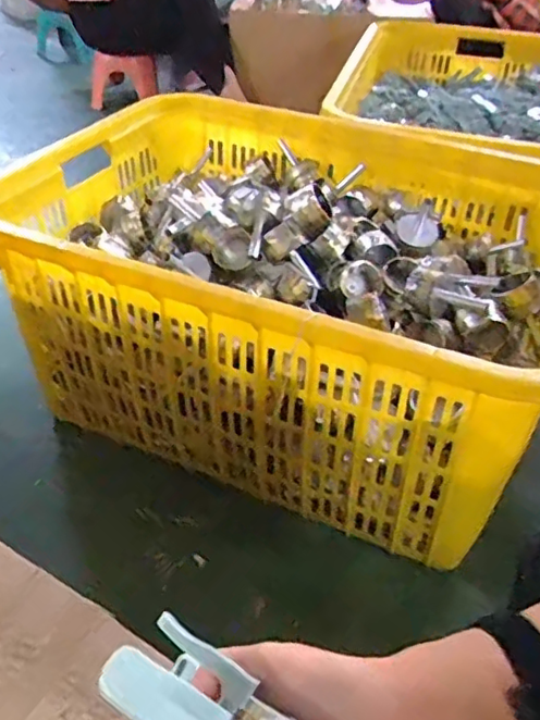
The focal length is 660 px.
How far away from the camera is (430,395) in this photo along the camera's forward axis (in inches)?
28.11

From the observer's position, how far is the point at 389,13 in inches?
83.98

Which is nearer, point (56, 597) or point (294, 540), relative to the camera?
point (56, 597)

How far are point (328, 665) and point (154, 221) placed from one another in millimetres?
880

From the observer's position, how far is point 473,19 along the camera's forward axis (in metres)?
2.050

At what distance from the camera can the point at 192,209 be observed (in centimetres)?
97.9

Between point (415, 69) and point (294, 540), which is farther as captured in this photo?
point (415, 69)

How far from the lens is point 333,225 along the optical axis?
96.0cm

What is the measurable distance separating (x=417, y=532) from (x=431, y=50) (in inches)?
61.20

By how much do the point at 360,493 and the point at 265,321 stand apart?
304mm

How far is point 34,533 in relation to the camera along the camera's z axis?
1215 mm

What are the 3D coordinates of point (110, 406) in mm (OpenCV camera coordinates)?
(-246, 70, 1020)

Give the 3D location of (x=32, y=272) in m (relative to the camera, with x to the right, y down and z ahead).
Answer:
(-0.325, -0.120, 0.892)

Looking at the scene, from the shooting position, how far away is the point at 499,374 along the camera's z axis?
64.0cm

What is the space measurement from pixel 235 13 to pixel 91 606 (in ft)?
6.613

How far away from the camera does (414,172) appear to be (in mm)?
1190

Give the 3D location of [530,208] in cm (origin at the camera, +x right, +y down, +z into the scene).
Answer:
(43.4, -25.4, 107.6)

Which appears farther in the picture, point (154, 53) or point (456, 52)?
point (154, 53)

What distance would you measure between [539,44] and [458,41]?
223mm

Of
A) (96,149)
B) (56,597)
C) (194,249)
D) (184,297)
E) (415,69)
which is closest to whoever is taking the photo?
(56,597)

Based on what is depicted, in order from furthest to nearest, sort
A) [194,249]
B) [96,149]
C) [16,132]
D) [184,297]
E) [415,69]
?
1. [16,132]
2. [415,69]
3. [96,149]
4. [194,249]
5. [184,297]

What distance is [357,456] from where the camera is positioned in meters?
0.841

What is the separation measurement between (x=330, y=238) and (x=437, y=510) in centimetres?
41.0
